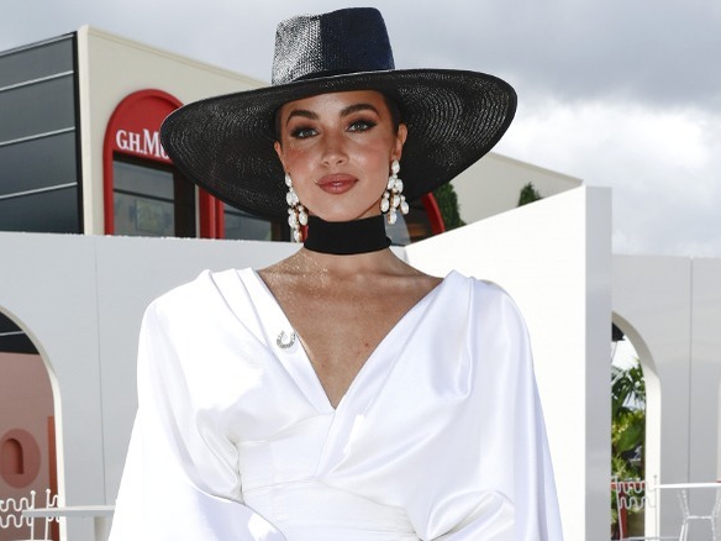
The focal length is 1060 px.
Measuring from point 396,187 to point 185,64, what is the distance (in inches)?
539

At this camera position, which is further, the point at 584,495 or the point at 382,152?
the point at 584,495

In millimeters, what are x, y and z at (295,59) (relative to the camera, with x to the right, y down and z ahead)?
(-128, -416, 2093)

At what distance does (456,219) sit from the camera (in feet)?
64.3

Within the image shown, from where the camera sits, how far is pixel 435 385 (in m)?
1.97

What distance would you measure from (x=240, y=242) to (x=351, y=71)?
24.2 feet

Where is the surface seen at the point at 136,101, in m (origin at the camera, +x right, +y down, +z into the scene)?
(-3.09, -2.32, 14.56)

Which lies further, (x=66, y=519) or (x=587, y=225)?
(x=66, y=519)

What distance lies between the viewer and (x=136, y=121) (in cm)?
1456

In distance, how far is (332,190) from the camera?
210 cm

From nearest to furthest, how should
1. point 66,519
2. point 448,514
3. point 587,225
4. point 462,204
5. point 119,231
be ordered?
point 448,514, point 587,225, point 66,519, point 119,231, point 462,204

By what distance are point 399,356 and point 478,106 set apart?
2.15 feet

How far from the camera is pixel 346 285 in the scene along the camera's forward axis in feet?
6.98

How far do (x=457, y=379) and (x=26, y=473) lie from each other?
15.1 meters

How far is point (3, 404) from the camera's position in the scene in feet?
52.0

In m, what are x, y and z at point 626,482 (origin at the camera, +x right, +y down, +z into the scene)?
(3.05, 2.43, 12.23)

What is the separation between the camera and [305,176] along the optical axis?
2121mm

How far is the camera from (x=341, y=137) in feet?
6.89

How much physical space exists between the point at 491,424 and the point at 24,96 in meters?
14.3

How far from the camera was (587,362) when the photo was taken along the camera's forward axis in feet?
22.3

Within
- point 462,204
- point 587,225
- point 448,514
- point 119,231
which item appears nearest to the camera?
point 448,514

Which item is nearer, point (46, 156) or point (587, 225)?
point (587, 225)

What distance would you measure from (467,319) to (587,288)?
190 inches
